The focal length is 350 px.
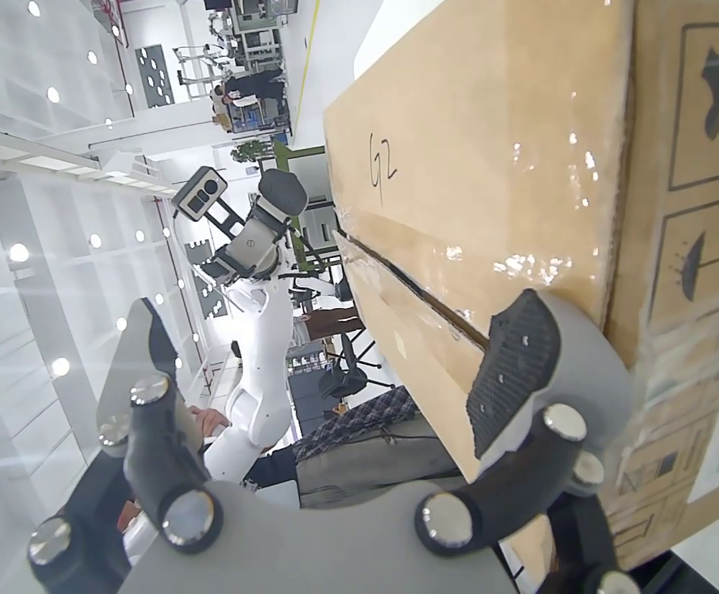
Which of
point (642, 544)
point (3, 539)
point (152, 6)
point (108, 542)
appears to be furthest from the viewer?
point (152, 6)

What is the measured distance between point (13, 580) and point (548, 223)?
5693 mm

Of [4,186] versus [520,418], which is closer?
[520,418]

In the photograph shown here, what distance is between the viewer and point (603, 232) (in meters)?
0.072

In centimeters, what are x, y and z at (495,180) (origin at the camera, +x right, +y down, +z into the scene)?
(3.9, -3.4, 10.2)

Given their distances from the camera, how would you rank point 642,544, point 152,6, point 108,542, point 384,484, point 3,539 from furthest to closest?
point 152,6
point 3,539
point 384,484
point 642,544
point 108,542

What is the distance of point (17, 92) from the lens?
3.445 m

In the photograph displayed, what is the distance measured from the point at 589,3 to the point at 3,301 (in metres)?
5.359

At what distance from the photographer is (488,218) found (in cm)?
11.0

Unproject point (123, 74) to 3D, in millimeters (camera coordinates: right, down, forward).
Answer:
(-4141, -3882, 5336)

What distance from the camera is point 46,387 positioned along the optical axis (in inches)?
150.94

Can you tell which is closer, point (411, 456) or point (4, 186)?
point (411, 456)

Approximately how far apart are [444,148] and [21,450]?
5.462 meters

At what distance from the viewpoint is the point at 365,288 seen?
31.7cm

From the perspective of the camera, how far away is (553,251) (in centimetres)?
8.7

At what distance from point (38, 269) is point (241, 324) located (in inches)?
201.08

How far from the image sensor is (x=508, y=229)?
0.103 metres

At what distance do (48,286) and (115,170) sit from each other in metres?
2.058

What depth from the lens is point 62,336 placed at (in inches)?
159.07

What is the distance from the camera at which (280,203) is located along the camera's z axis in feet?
1.226

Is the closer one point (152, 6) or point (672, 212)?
point (672, 212)

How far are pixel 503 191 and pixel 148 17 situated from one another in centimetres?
760.6

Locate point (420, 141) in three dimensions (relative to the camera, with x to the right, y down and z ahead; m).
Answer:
(0.024, -0.064, 0.140)
